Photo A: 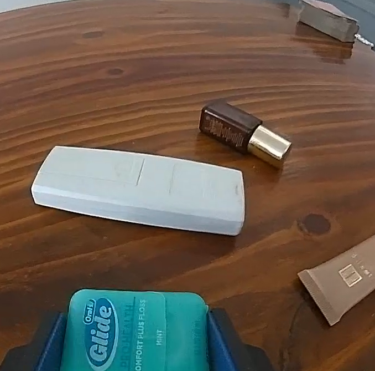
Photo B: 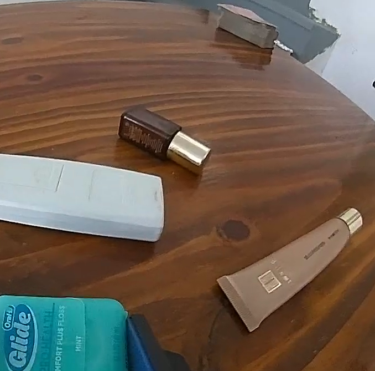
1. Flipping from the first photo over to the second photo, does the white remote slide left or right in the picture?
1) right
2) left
2
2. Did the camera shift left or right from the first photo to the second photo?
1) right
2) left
1
